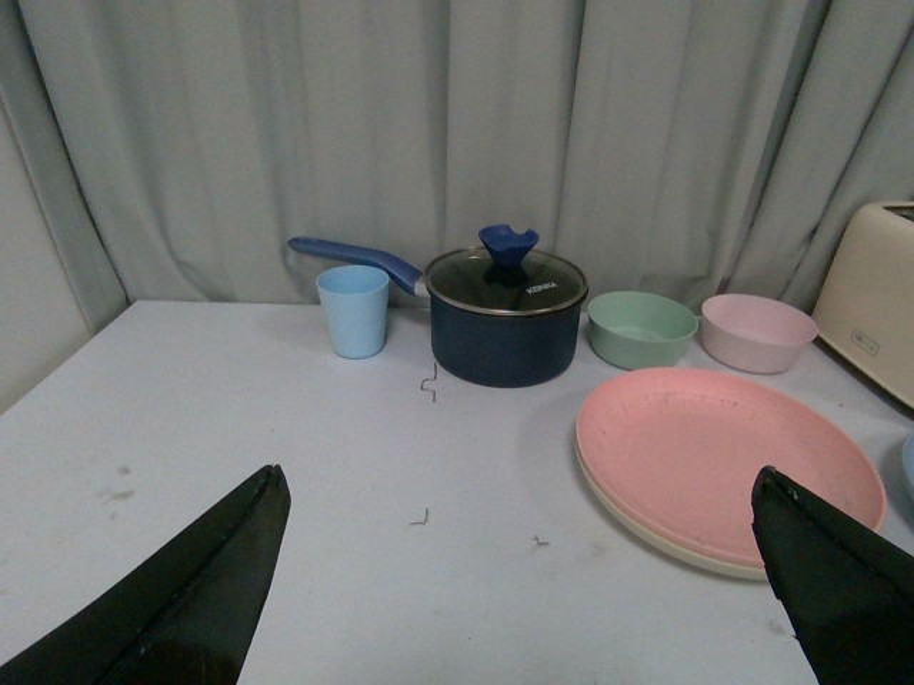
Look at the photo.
Q: Work out how far left or right the shallow round matte pink plate at pixel (677, 443) is from the claw.
A: Maybe 7.3 inches right.
Q: What's the approach distance from the fingertips to the shallow round matte pink plate at pixel (677, 443)?
A: 12.3 inches or so.
